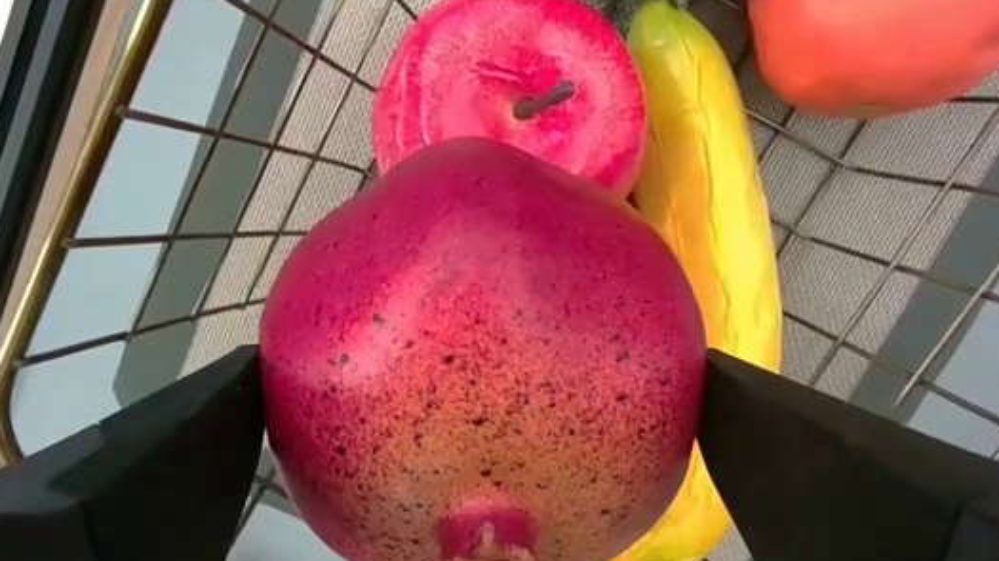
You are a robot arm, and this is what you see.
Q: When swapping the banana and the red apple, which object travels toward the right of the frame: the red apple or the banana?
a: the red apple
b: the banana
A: a
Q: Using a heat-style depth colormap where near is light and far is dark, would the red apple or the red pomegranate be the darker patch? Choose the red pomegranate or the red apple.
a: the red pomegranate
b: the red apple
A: b
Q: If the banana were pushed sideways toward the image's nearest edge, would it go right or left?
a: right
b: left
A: a
